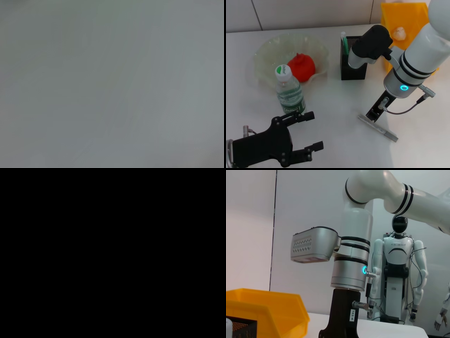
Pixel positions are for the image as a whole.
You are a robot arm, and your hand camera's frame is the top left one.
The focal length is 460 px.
### what depth is the spot at pixel 166,50 at
A. 9.2 in
B. 16.6 in
A. 9.2 in

### The spot at pixel 42,79 is how far from the camera?
A. 9.3 in
B. 18.3 in
A. 9.3 in

### depth of the spot at pixel 64,58
A. 4.4 in
B. 41.6 in
C. 19.7 in
D. 9.3 in
D. 9.3 in

### Depth to the spot at pixel 201,147, please.
A. 8.7 in
B. 4.8 in
C. 2.6 in
A. 8.7 in

### What's the straight distance from the spot at pixel 172,87 over to the spot at pixel 199,93?
0.5 in.

### What's the 3D distance the spot at pixel 166,50 to the spot at pixel 201,147?
A. 1.1 in
B. 2.0 in
C. 3.5 in
B. 2.0 in

